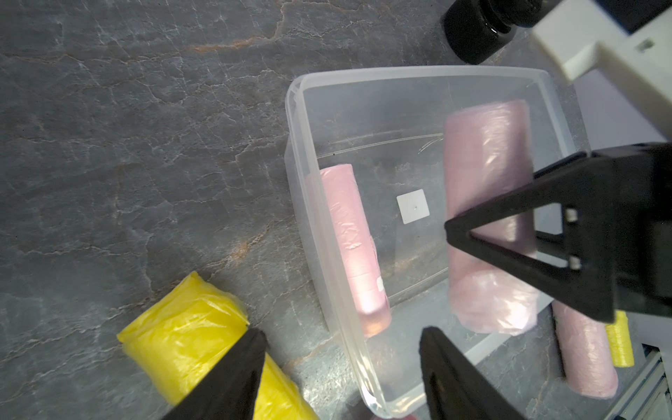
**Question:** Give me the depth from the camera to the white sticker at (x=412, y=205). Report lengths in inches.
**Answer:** The white sticker at (x=412, y=205) sits about 10.7 in away.

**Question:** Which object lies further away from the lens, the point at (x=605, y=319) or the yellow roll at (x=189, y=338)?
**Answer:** Farther: the yellow roll at (x=189, y=338)

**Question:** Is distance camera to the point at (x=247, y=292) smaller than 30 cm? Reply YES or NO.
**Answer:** YES

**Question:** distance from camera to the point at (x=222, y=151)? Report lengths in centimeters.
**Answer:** It's roughly 20.1 cm from the lens.

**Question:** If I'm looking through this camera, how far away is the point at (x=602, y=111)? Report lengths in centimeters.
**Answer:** 46.4 cm, roughly.

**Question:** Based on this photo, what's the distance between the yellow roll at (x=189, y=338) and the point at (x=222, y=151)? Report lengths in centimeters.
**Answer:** About 13.3 cm.

